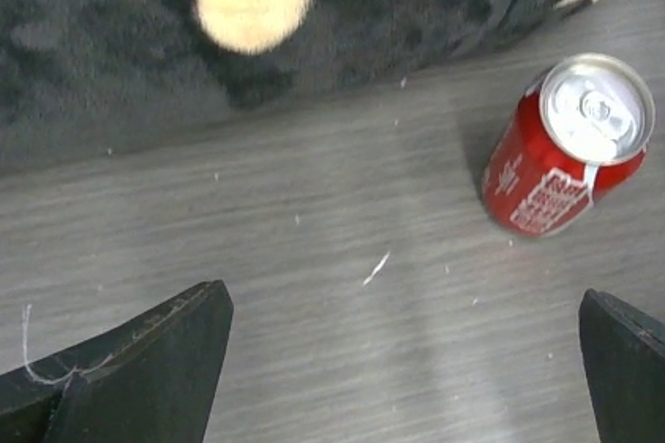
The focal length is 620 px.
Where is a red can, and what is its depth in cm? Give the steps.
Position in the image: (575, 138)
Edge pixels: (526, 94), (603, 195)
Apparent size = √((603 - 526)² + (195 - 94)²) = 127 px
Physical size ≈ 5.9 cm
Distance = focal length × physical size / apparent size = 620 × 5.9 / 127 = 28.8 cm
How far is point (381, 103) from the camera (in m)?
0.40
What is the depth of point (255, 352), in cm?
34.8
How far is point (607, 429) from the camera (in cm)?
12.9
